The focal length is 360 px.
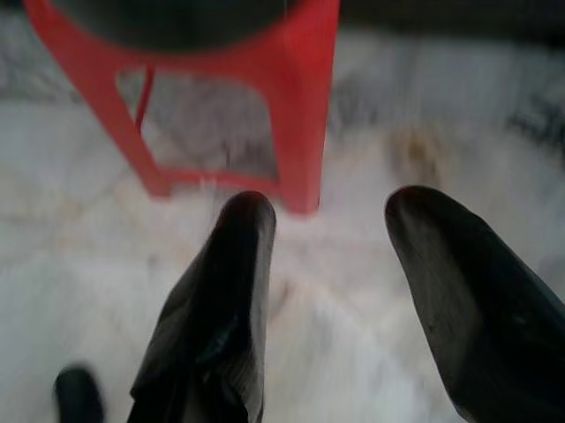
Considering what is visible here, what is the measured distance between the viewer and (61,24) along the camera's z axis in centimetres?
28.2

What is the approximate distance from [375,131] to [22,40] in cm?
86.7

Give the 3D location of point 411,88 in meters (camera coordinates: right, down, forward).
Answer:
(0.300, -0.284, 0.830)

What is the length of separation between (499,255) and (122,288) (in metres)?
0.688

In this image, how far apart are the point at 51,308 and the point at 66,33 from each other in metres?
0.537

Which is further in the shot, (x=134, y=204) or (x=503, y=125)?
(x=503, y=125)

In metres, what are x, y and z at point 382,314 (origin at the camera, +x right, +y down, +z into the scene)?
(0.181, 0.190, 0.650)

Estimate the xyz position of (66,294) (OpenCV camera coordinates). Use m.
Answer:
(-0.394, 0.155, 0.647)

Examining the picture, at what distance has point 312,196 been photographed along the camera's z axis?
1.901 feet

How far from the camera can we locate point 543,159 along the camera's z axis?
82.9 cm

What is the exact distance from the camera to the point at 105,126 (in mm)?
443

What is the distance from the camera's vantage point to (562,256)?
2.577 feet

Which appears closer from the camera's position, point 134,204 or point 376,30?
point 134,204

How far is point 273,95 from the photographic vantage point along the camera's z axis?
310 millimetres

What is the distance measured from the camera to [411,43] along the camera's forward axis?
86.0 centimetres

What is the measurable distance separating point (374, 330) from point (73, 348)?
535 millimetres

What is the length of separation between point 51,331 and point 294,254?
45.4 cm

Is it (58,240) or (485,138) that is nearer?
(58,240)

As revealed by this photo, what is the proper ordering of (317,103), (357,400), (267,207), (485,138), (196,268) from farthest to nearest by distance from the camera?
1. (485,138)
2. (357,400)
3. (317,103)
4. (267,207)
5. (196,268)

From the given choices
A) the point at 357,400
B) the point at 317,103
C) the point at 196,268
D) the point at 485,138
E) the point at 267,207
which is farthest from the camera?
the point at 485,138

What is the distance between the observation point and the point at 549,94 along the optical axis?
0.858m

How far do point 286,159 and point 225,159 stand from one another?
0.995ft

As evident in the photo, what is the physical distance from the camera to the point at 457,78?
85.1 cm
